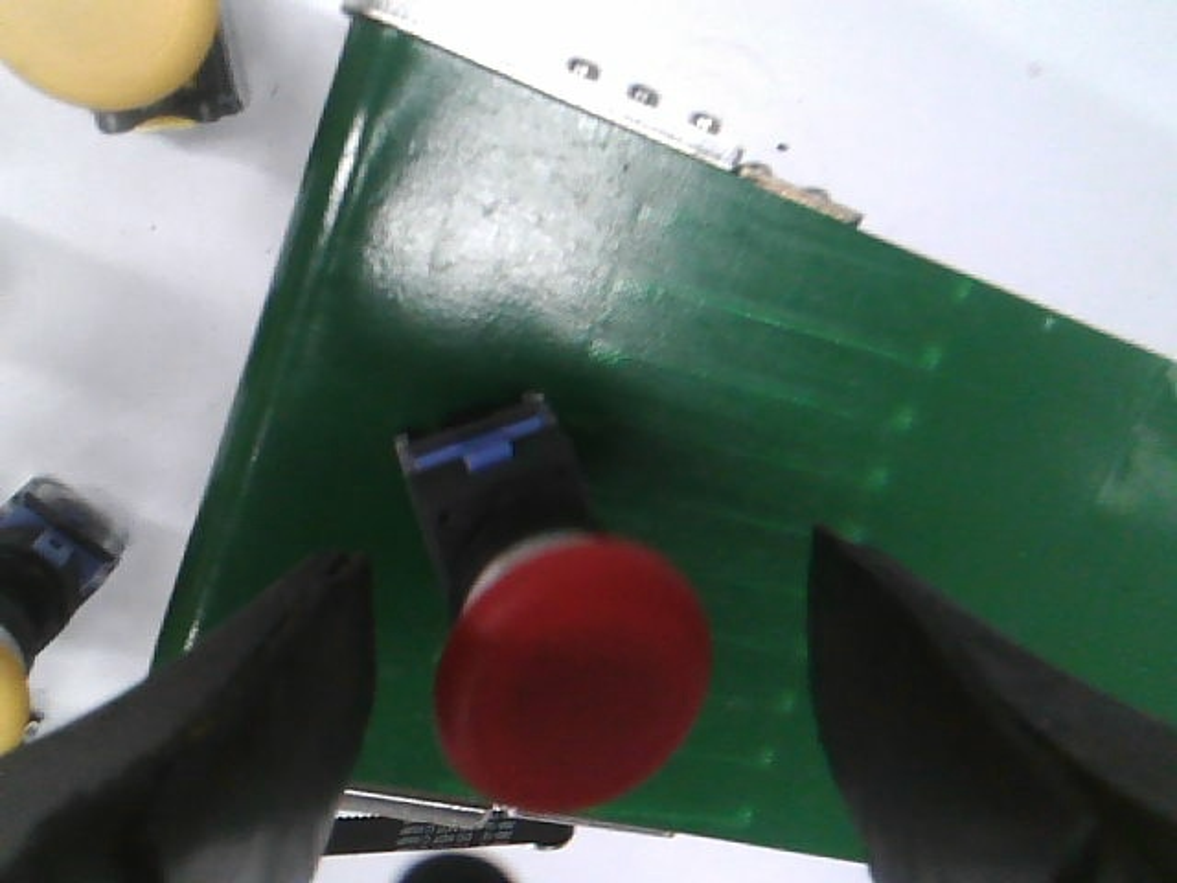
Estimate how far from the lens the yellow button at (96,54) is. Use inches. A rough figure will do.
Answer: 6 in
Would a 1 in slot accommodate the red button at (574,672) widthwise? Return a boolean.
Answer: False
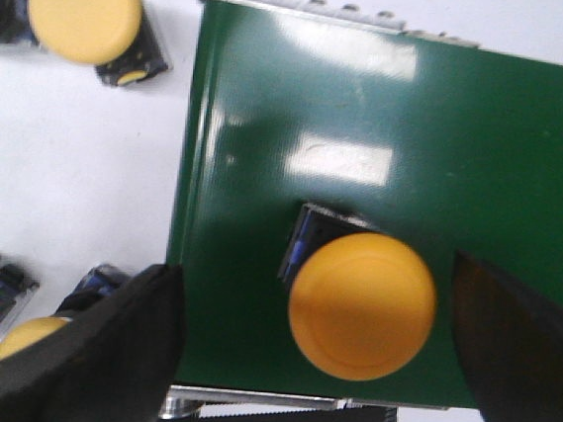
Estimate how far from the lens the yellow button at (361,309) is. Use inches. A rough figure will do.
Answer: 6 in
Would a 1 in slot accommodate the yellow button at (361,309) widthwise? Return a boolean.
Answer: False
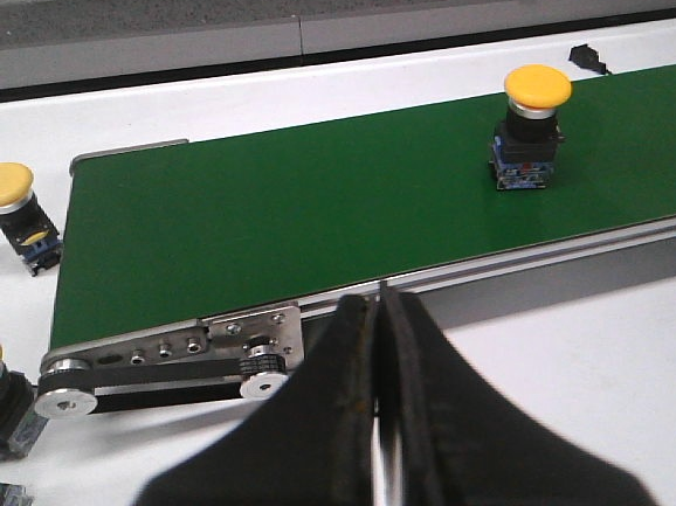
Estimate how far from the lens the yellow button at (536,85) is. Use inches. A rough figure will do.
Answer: 13 in
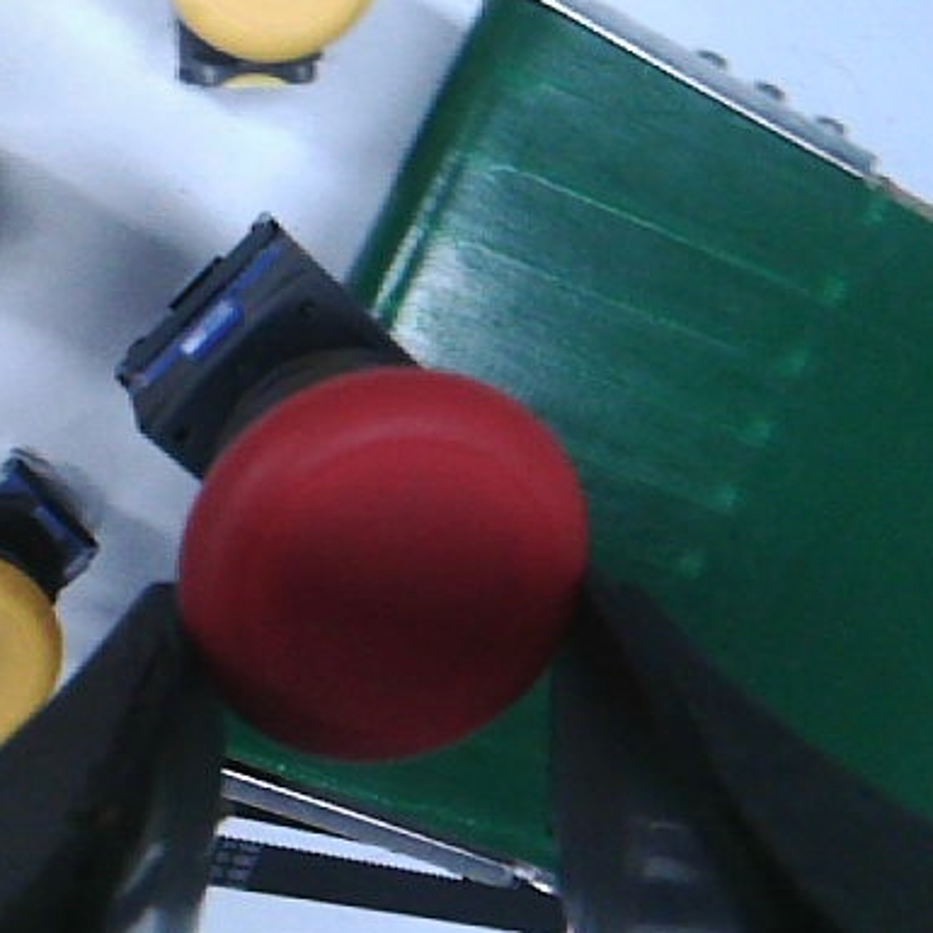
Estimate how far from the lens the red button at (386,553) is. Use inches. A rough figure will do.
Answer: 4 in
